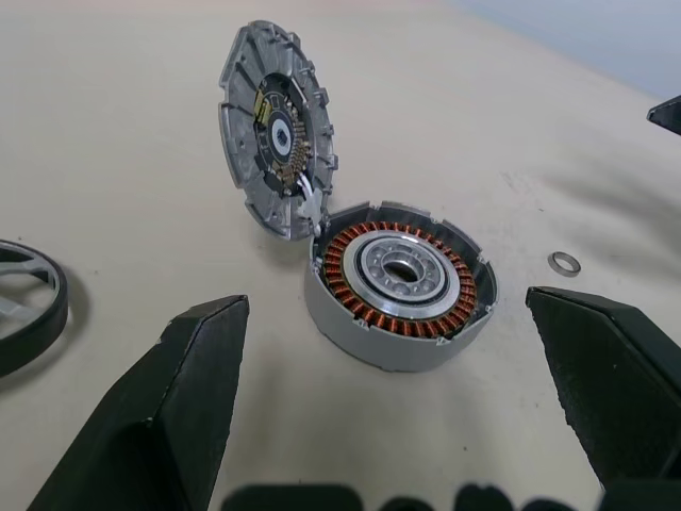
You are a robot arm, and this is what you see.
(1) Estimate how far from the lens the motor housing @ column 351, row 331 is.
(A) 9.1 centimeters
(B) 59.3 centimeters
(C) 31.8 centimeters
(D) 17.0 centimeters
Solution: D
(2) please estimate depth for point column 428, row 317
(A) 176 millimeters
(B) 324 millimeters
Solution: A
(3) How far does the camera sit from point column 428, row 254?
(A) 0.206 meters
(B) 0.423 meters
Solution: A
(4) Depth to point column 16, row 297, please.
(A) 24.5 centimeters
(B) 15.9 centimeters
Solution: B
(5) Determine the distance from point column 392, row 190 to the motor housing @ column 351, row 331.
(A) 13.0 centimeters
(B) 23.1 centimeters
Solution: A
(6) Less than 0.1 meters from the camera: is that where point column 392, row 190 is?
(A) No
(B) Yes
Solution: A
